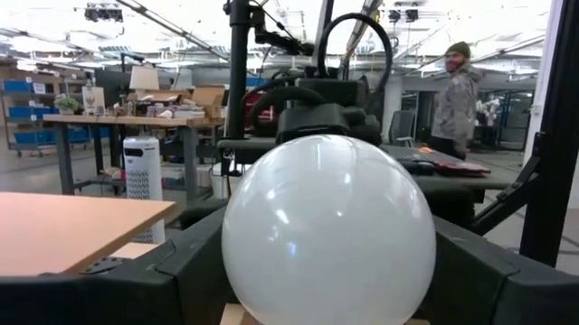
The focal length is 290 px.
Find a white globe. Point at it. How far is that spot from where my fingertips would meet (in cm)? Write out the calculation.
Where the fingertips would meet: pixel (319, 216), depth ~ 11.0 cm
White globe: pixel (327, 229), depth ~ 7.0 cm
Forward = object depth - fingertip depth = 7.0 - 11.0 = -4.0 cm
Right of the fingertips ~ -0.2 cm
Down from the fingertips ~ -0.4 cm
Total distance = sqrt(forward**2 + right**2 + down**2) = sqrt((-4.0)**2 + (-0.2)**2 + (-0.4)**2) = 4.0 cm
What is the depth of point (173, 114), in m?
2.245
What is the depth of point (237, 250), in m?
0.078
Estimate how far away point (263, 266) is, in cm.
7.3
